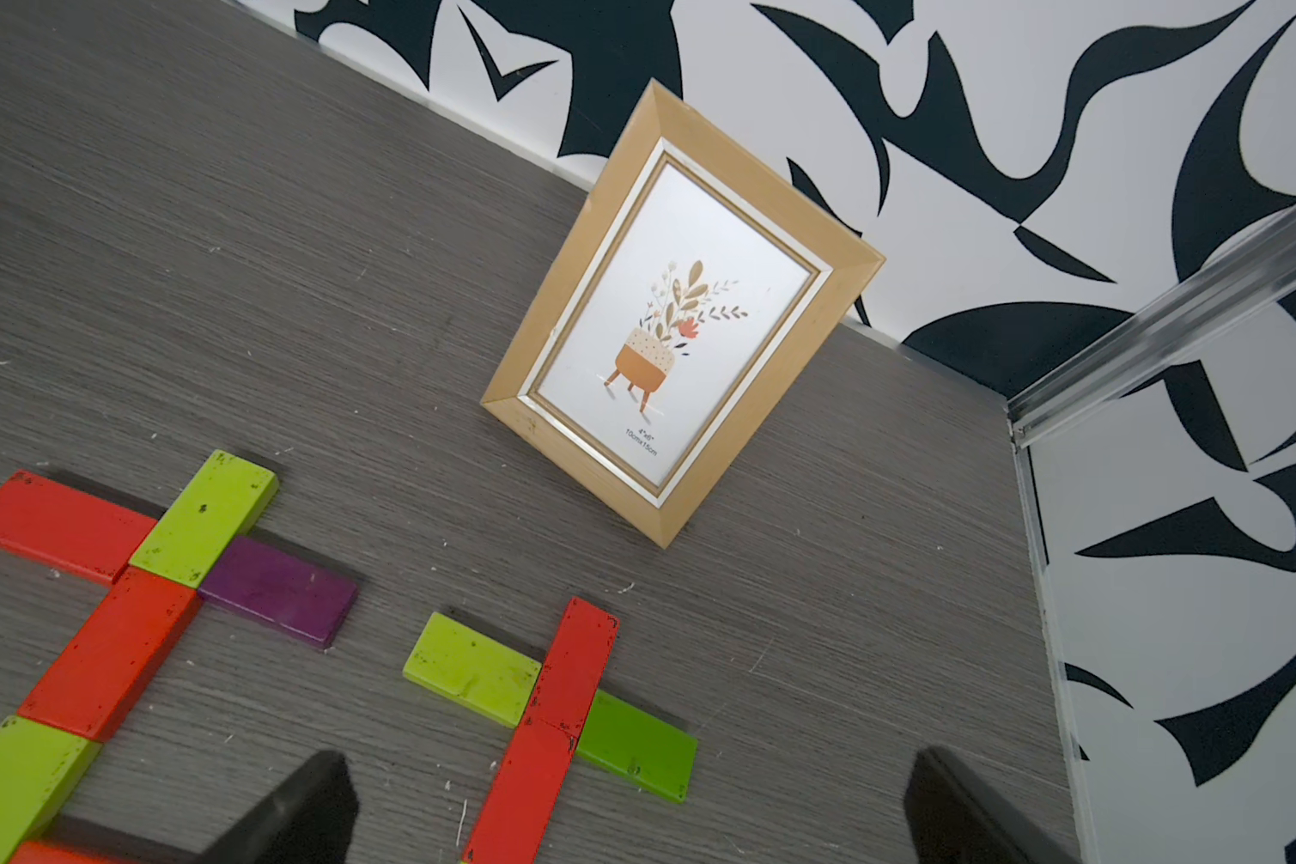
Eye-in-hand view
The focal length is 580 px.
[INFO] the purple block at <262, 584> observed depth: 0.264 metres
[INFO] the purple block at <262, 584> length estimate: 0.061 metres
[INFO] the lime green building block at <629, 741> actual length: 0.058 metres
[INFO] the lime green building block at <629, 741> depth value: 0.287 metres
